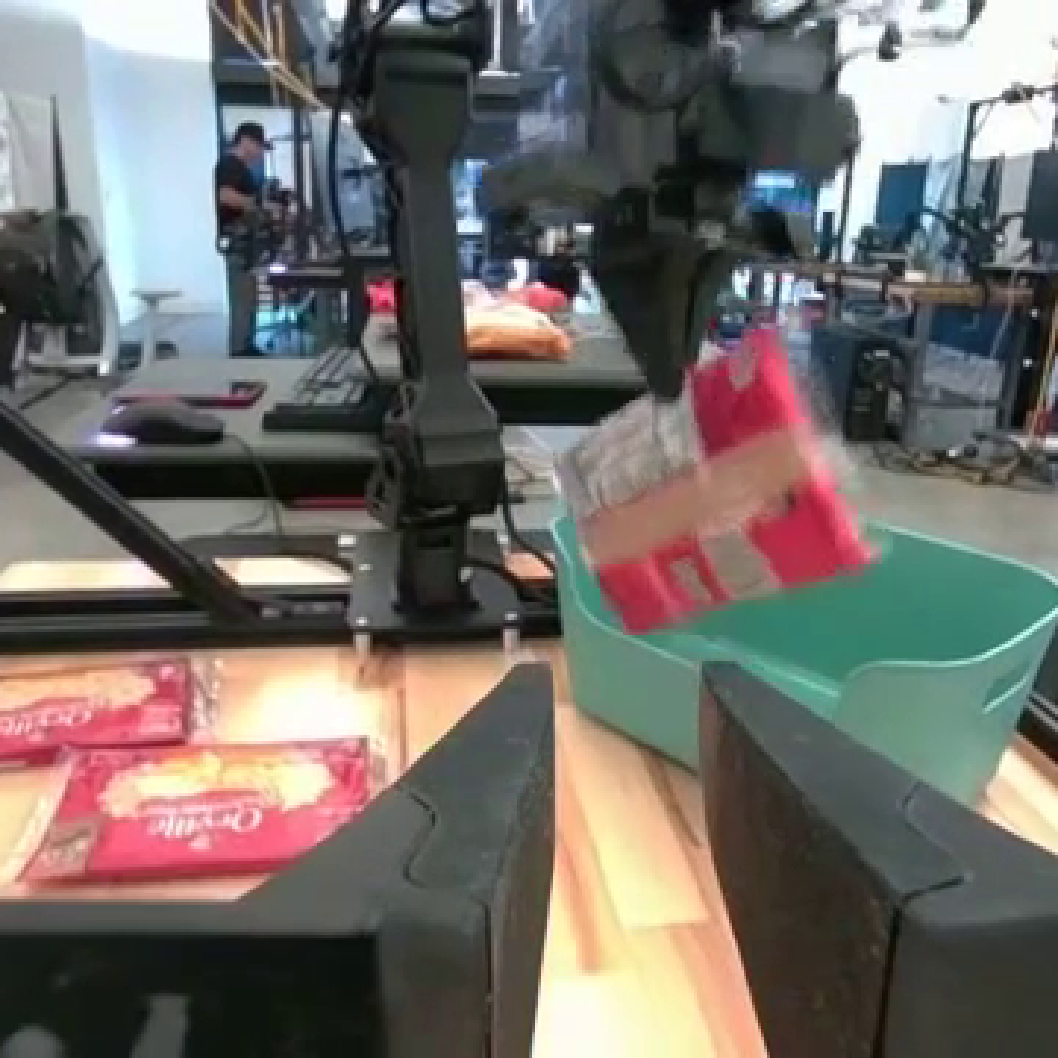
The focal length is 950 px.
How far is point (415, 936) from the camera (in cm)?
4.1
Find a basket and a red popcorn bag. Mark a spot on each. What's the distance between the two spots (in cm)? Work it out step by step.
Basket: pixel (883, 680), depth ≈ 38.6 cm
Red popcorn bag: pixel (700, 480), depth ≈ 41.7 cm
Offset in the image plane ≈ 10.8 cm
Depth offset = 41.7 - 38.6 = 3.1 cm
Straight-line distance = sqrt(offset in the image plane^2 + depth offset^2) = sqrt(10.8^2 + 3.1^2) = 11.2 cm
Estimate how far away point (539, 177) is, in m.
0.360
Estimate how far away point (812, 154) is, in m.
0.379
